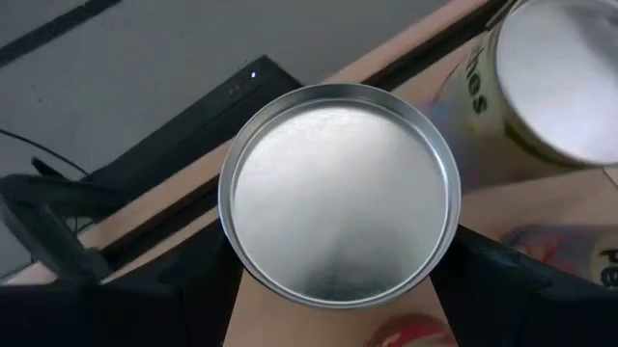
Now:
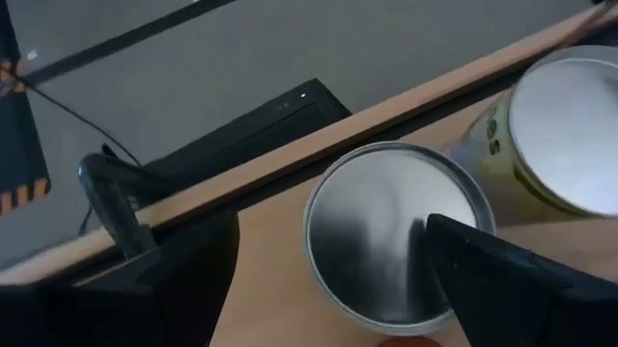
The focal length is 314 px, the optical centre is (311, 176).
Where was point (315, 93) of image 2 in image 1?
[266, 71]
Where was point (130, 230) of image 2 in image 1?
[75, 258]
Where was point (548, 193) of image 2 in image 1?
[547, 148]
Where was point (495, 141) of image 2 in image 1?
[480, 97]
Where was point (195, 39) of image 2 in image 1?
[124, 27]
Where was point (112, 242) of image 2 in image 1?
[53, 276]
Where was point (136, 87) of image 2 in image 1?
[65, 89]
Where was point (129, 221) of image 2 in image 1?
[72, 247]
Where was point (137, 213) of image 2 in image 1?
[81, 236]
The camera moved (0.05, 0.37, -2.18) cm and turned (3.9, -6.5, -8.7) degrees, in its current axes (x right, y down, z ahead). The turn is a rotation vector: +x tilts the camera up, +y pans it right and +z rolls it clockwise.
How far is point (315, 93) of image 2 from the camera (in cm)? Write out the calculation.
Match in image 1: (266, 71)
Lens distortion: small
Corrected for the turn = (266, 71) rotated by (-3.9, 6.5, 8.7) degrees = (317, 92)
Parallax in x = 317 − 315 = 2 px, too small to triangulate
Depth by eye ≈ 67.5 cm
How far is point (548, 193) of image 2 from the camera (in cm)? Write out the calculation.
Match in image 1: (547, 148)
Lens distortion: small
Corrected for the turn = (547, 148) rotated by (-3.9, 6.5, 8.7) degrees = (608, 210)
Parallax in x = 608 − 548 = 60 px
Pixels from centre = 608 − 311 = 297 px
Depth = (focal length × move right − pixels from centre × move ahead) ÷ parallax = (314 × 0.05 − 297 × (-2.18)) ÷ 60 = (15.7 − (-647.46)) ÷ 60 = 663.16 ÷ 60 = 11.1 cm
